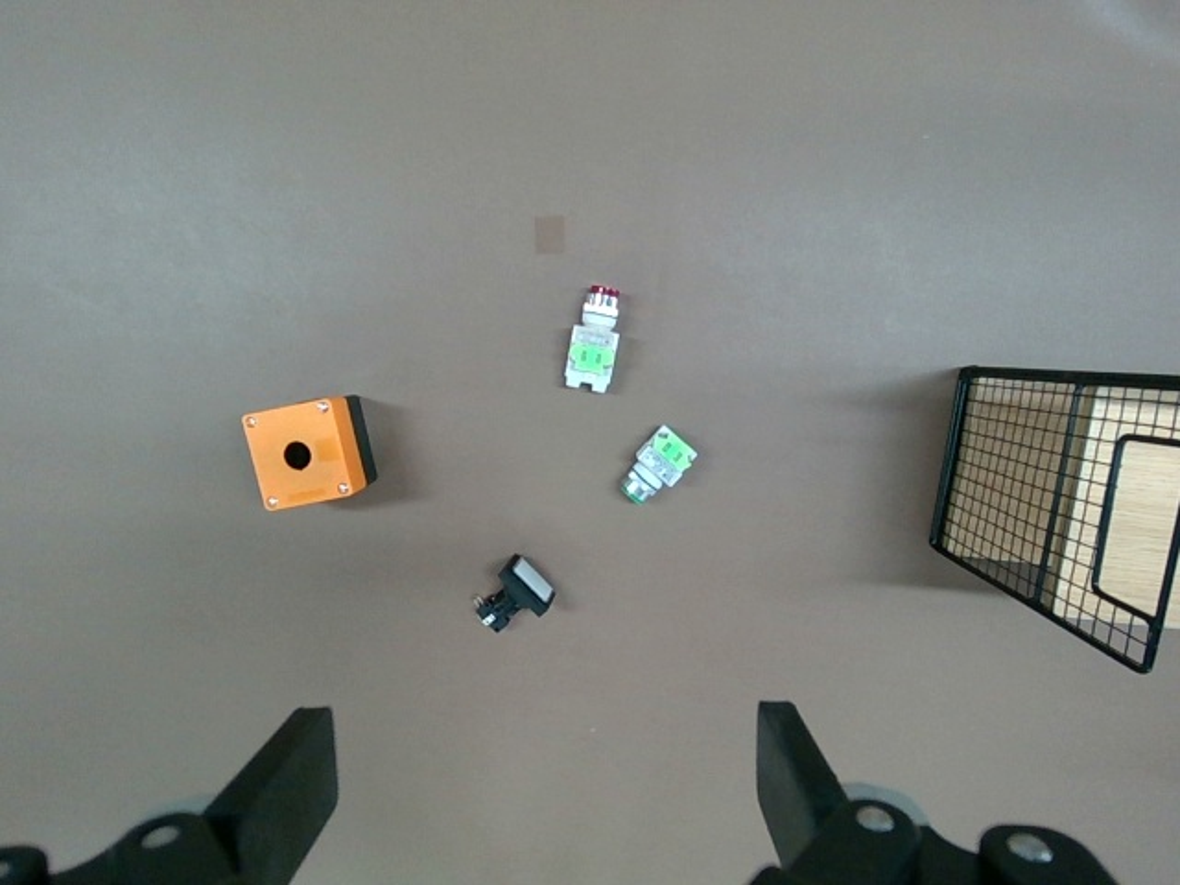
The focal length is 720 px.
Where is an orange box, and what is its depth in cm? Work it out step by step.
Pixel: (308, 447)
Edges: (253, 464), (368, 440)
Size in the image = √((368 - 253)² + (464 - 440)²) = 117 px
Actual size ≈ 8.9 cm
Depth = focal length × actual size / size in the image = 720 × 8.9 / 117 = 54.8 cm
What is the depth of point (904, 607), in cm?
62.4
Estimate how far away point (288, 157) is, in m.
0.58
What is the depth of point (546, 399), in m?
0.60
